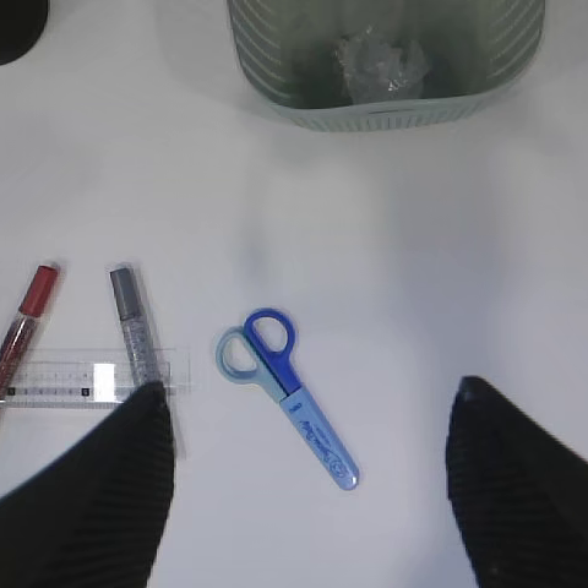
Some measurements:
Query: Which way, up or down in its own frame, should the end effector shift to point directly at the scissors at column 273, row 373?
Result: Down
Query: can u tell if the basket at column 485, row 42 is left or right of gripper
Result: Right
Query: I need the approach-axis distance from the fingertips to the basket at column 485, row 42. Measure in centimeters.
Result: 28.4 centimeters
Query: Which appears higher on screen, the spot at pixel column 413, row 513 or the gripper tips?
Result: The gripper tips
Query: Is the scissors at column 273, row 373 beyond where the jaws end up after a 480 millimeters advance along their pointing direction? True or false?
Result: False
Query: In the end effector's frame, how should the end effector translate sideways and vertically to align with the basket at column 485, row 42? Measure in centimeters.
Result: Right: 11.3 centimeters, then up: 4.8 centimeters
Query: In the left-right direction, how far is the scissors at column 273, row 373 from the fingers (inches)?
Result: Left: 0.7 inches
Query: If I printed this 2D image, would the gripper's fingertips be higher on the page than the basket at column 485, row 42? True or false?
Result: False
